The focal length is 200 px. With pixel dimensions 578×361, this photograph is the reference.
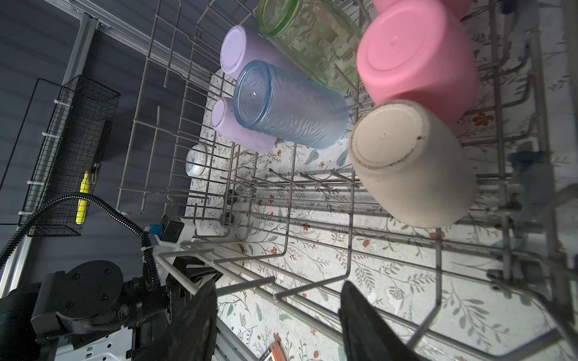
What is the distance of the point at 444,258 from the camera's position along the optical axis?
0.213 meters

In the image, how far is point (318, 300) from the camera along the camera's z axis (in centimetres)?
30.4

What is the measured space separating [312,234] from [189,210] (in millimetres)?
537

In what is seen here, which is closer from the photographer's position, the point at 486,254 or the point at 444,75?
the point at 444,75

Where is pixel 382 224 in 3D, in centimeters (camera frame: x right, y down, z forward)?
(13.4, 5.9, 26.2)

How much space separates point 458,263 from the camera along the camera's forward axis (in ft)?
0.669

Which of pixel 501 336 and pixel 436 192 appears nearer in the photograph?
pixel 436 192

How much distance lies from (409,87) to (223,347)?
54.8 centimetres

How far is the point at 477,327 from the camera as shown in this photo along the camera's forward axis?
187mm

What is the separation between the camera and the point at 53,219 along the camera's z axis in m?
0.554

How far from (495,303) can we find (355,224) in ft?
0.468

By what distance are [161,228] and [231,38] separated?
0.917ft

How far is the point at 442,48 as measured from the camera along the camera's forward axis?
0.127 m

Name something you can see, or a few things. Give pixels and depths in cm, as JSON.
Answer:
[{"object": "beige cup", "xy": [412, 165], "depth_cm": 11.9}]

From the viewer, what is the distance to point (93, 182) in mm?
520

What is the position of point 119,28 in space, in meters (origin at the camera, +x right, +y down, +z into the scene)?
(-0.516, -0.449, 0.655)

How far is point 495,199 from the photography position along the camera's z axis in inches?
7.64

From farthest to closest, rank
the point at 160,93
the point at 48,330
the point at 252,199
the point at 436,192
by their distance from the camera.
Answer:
the point at 160,93, the point at 252,199, the point at 48,330, the point at 436,192
